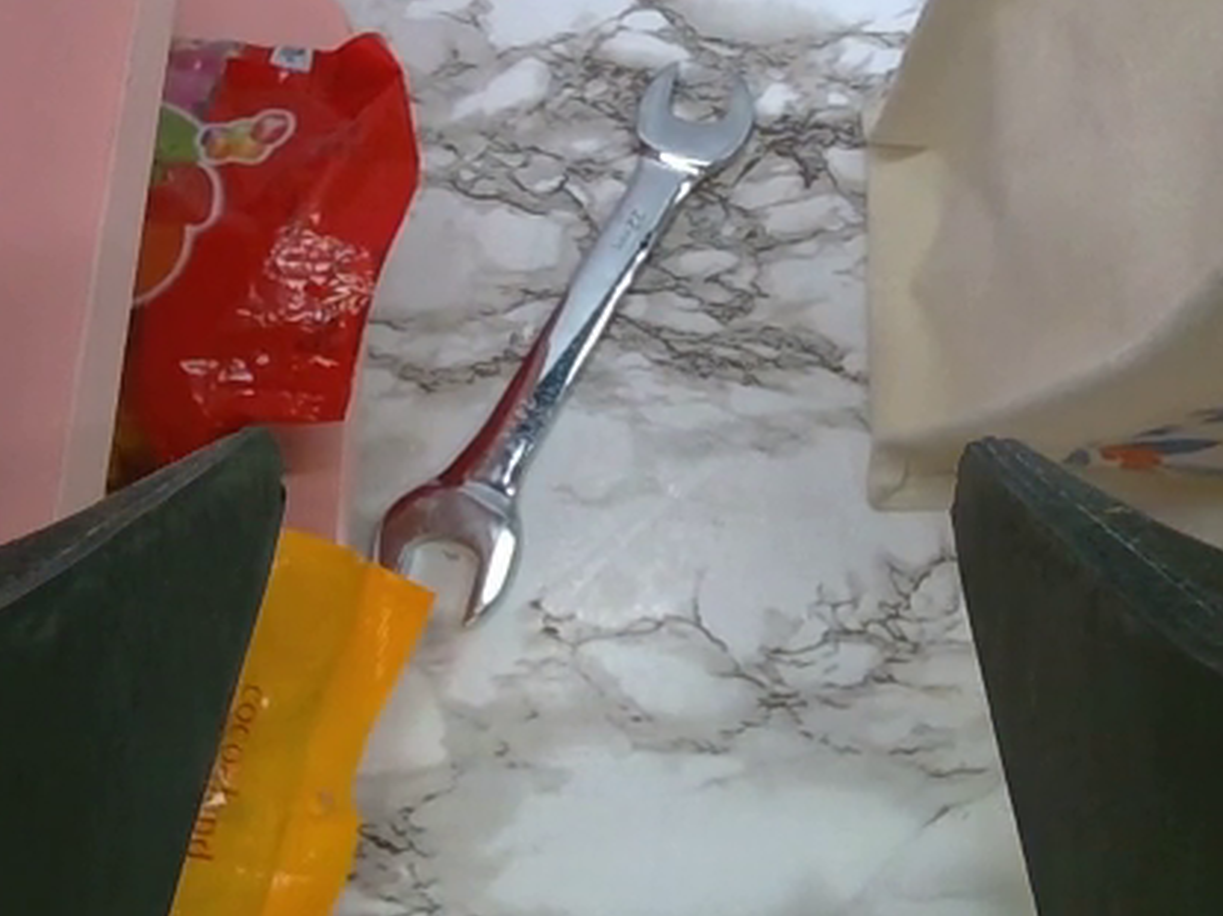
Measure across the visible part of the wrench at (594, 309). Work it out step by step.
Physical size: about 20.3 cm
Edges: (449, 546), (735, 79)
Size in pixels = sqrt((735 - 449)^2 + (546 - 79)^2) = 548 px
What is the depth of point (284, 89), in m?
0.367
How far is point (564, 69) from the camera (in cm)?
44.8
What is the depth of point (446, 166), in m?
0.435
